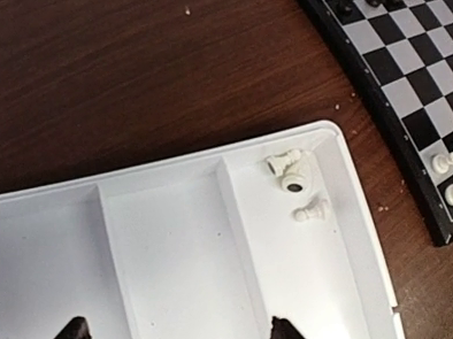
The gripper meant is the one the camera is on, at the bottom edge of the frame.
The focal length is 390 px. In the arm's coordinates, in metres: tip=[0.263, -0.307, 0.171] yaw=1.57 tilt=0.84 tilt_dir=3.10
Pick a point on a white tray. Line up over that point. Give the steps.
White tray: at (167, 264)
Where the gripper would land: (168, 314)
Gap right in the image ≈ -0.001 m
Gap up in the image ≈ 0.034 m
Image right, in the arm's axes = (cos(yaw), sin(yaw)) = (cos(1.57), sin(1.57)) = (0.001, 1.000)
Image up, in the arm's axes = (-sin(yaw), cos(yaw)) = (-1.000, 0.001)
Move = gap right * image right + gap up * image up = -0.001 * (0.001, 1.000) + 0.034 * (-1.000, 0.001) = (-0.034, -0.001) m
Goal = tip + move = (0.263, -0.307) + (-0.034, -0.001) = (0.229, -0.308) m
Length of the move = sqrt((-0.034)^2 + (-0.001)^2) = 0.034 m
Already lined up (within 0.02 m)? 0.034 >= 0.02, so no
